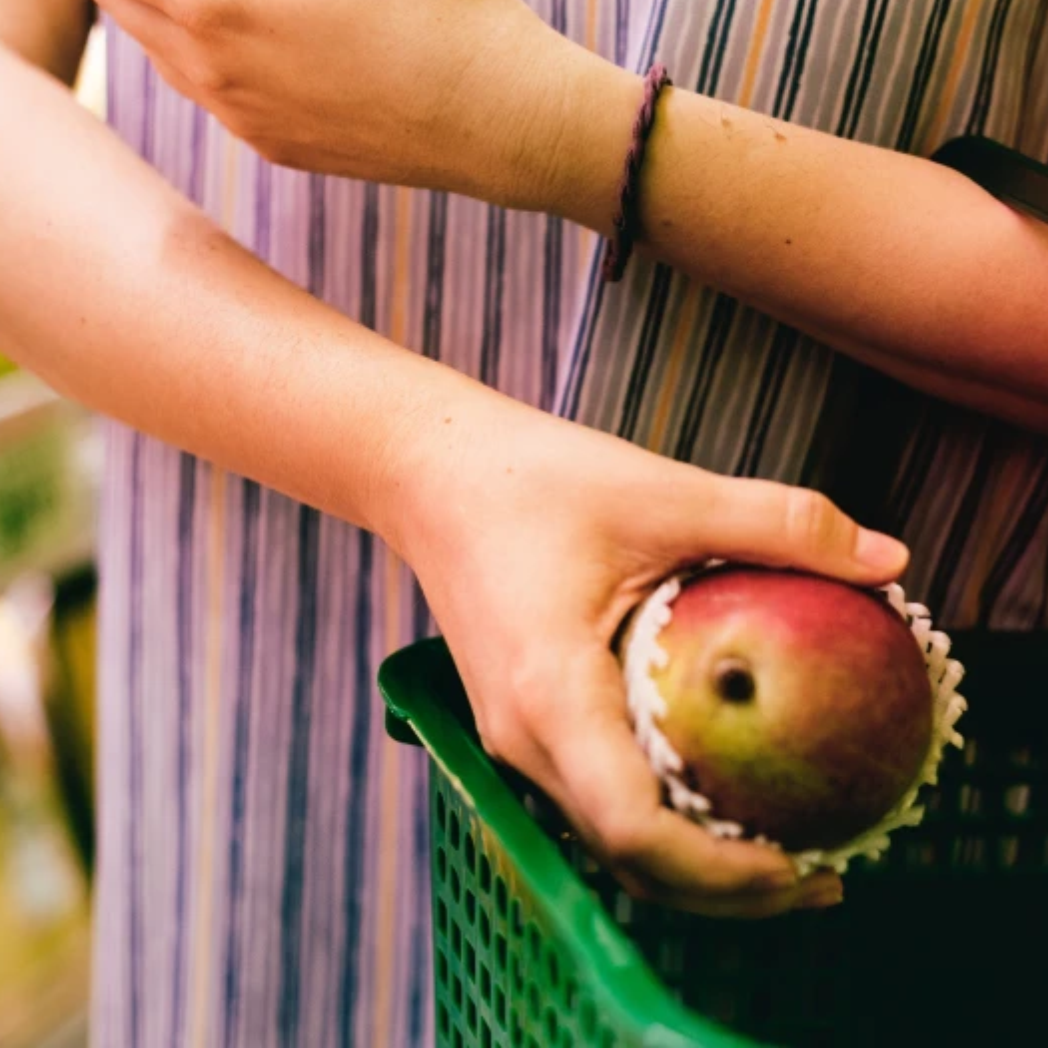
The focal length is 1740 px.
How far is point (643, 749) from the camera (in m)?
0.43
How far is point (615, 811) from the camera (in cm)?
41.2
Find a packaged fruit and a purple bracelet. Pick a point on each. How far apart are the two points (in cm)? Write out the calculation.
Packaged fruit: pixel (793, 705), depth ≈ 41.6 cm
Purple bracelet: pixel (633, 176), depth ≈ 49.3 cm
Difference in the image plane ≈ 14.2 cm
Depth difference = 49.3 - 41.6 = 7.7 cm
Distance = √(difference in the image plane² + depth difference²) = √(14.2² + 7.7²) = 16.2 cm
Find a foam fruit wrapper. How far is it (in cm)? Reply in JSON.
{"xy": [701, 809], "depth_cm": 42.6}
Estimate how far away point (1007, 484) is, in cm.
59.8
